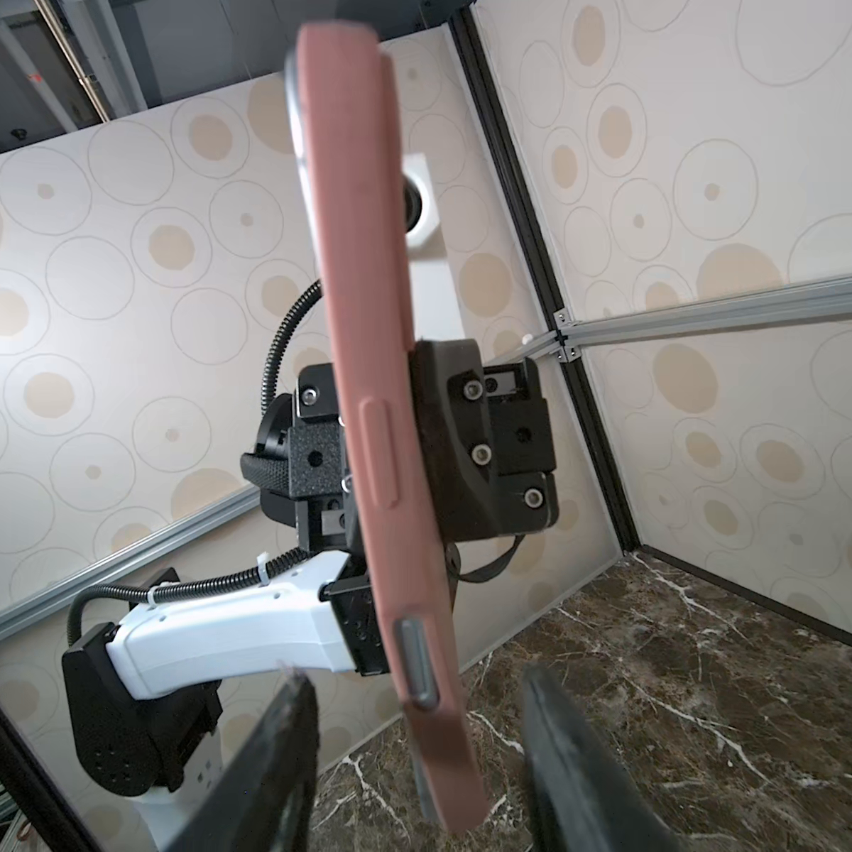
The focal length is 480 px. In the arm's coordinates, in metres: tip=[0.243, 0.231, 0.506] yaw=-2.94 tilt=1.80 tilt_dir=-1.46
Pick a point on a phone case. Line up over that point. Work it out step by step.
Phone case: at (373, 370)
Spot straight below the gripper: (421, 696)
Offset right in the image ≈ 0.015 m, ignoring height (the point only appears left of the landing spot because of the viewpoint)
Offset up in the image ≈ -0.010 m, ignoring height (the point only appears above the landing spot because of the viewpoint)
Image right, in the arm's axes = (cos(yaw), sin(yaw)) = (cos(-2.94), sin(-2.94)) = (-0.980, -0.200)
Image up, in the arm's axes = (-sin(yaw), cos(yaw)) = (0.200, -0.980)
Move = offset right × image right + offset up × image up = 0.015 × (-0.980, -0.200) + (-0.010) × (0.200, -0.980) = (-0.017, 0.007) m
Goal = tip + move = (0.243, 0.231) + (-0.017, 0.007) = (0.226, 0.238) m
Distance to move = √((-0.017)² + 0.007²) = 0.018 m
Lined up to begin with (within 0.02 m)? 0.018 < 0.02, so yes
